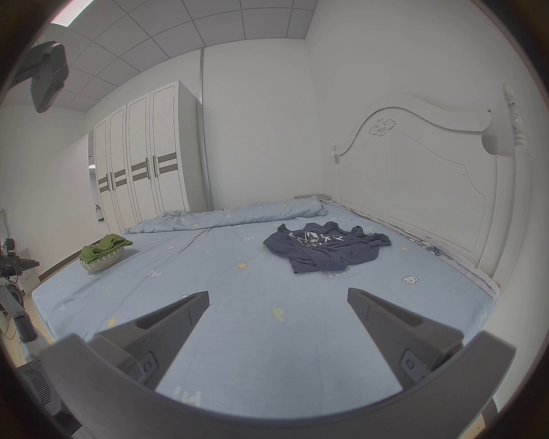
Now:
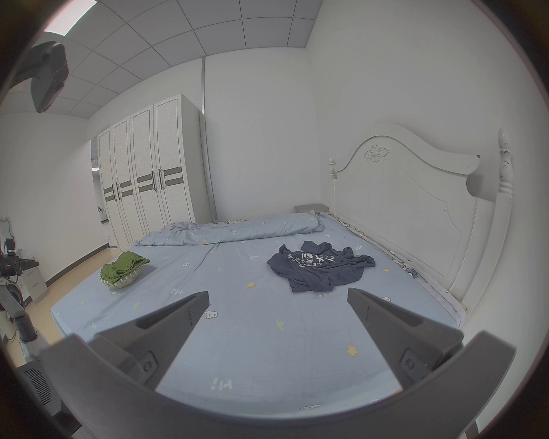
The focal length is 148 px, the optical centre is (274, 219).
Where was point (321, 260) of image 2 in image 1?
[327, 239]
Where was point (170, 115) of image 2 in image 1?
[167, 101]
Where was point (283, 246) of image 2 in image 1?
[282, 225]
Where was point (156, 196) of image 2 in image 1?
[150, 185]
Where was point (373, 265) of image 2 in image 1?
[389, 244]
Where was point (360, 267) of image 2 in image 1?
[374, 245]
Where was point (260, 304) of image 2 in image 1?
[252, 287]
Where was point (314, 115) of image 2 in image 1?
[314, 103]
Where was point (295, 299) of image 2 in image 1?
[299, 281]
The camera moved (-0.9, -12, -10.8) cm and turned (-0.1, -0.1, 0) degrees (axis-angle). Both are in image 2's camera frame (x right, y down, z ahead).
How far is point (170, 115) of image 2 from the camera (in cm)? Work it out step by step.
Match in image 1: (167, 101)
Lens distortion: too large to triangulate
Depth: about 121.2 cm
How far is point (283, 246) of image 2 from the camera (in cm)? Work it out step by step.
Match in image 1: (282, 225)
Lens distortion: small
Without the rotation = (282, 225) rotated by (0.1, 0.1, 0) degrees = (282, 225)
Disparity in y = 225 - 246 = -21 px
Pixels from centre = 225 - 219 = 6 px
Depth = (focal length * move down - pixels from centre * move ahead) / disparity = (148 * (-12) - 6 * (-10.8)) / (-21) = (-1776 - (-64.8)) / (-21) = -1711.2 / (-21) = 81.5 cm
